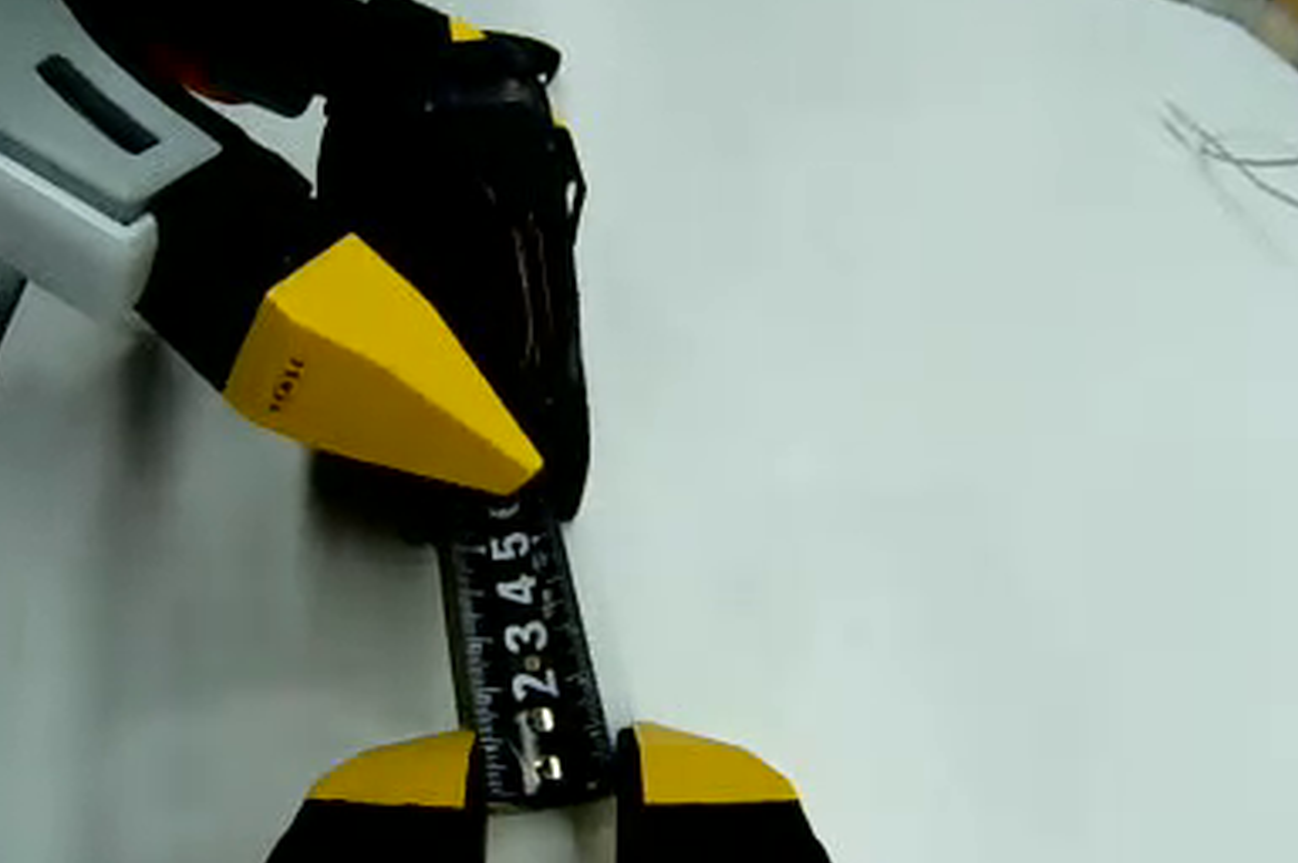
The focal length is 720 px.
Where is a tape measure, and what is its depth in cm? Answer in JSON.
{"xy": [527, 689], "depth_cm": 11.2}
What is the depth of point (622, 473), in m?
0.164
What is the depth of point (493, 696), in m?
0.111
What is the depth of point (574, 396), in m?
0.138
